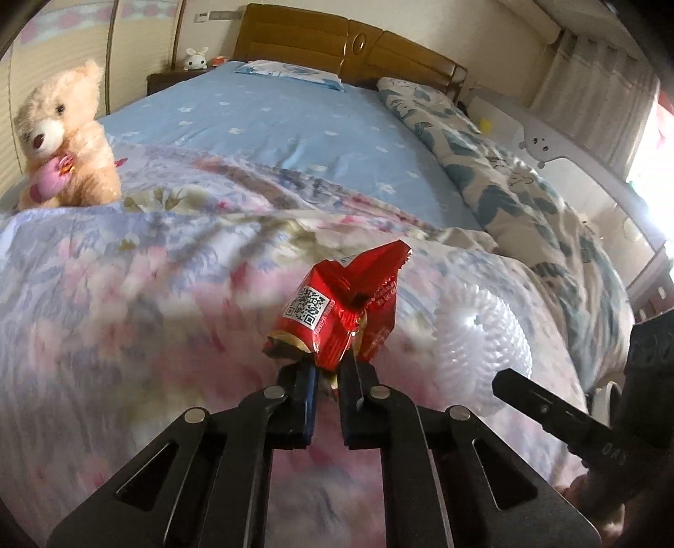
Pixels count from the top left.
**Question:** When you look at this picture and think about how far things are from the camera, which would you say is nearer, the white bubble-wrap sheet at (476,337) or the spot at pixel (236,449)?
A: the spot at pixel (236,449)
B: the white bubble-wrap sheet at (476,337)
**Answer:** A

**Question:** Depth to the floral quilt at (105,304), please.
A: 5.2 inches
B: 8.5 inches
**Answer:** A

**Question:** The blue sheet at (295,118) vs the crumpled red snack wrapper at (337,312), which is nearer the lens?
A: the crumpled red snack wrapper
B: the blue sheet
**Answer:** A

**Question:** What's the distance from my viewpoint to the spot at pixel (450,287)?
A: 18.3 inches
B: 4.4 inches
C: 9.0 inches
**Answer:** C

